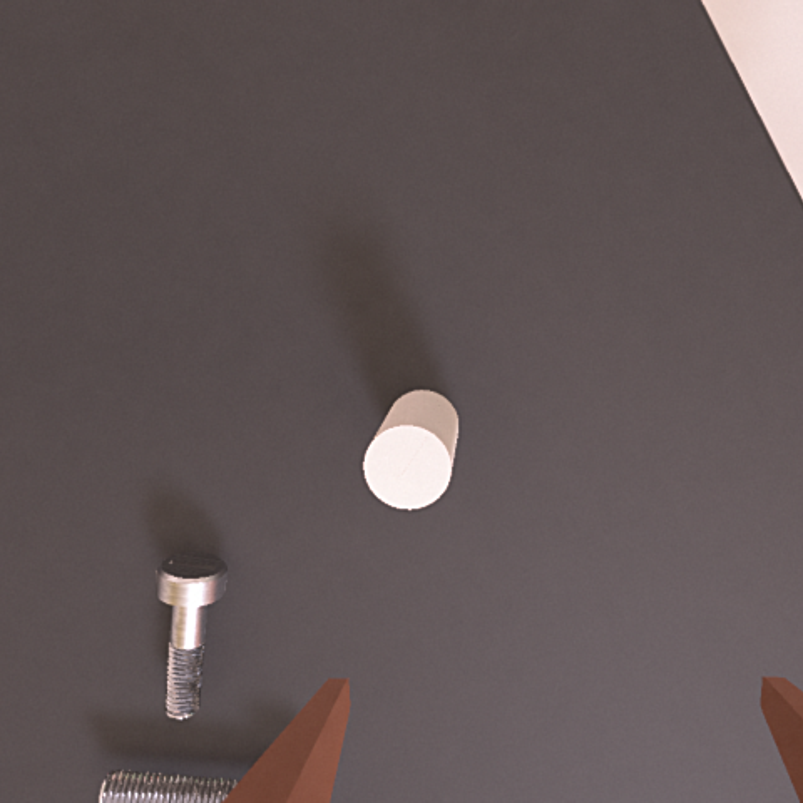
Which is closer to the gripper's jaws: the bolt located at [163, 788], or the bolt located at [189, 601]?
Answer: bolt located at [189, 601]
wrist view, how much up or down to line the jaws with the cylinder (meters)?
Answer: up: 0.025
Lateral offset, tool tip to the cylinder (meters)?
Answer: left: 0.029
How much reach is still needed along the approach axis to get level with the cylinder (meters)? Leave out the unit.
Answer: 0.056
